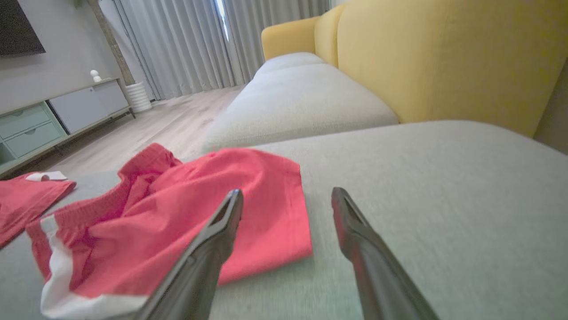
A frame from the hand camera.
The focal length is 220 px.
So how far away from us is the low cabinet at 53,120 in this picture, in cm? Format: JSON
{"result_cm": 180.5}

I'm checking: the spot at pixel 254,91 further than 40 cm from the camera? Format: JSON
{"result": true}

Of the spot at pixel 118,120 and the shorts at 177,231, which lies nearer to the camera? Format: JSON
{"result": "shorts at 177,231"}

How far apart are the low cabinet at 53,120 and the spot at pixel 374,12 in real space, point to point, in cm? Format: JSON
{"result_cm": 249.8}

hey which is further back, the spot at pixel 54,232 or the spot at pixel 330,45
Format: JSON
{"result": "spot at pixel 330,45"}

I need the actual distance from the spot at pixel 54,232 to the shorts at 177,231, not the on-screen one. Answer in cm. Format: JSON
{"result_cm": 11.8}

